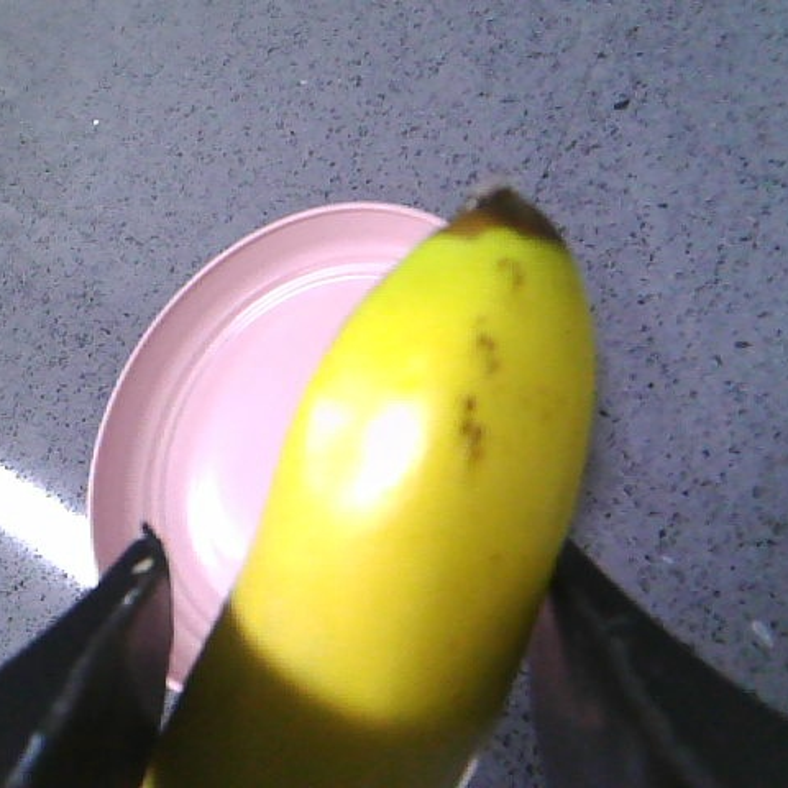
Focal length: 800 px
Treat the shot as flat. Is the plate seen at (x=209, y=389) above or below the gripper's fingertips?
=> Above
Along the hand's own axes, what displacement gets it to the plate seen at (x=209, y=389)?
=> Left by 2.2 in; down by 2.4 in; forward by 9.3 in
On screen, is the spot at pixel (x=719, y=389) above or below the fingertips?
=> Above
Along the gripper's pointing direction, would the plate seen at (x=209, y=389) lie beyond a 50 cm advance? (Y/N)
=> N
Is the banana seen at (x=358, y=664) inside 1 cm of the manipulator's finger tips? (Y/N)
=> N
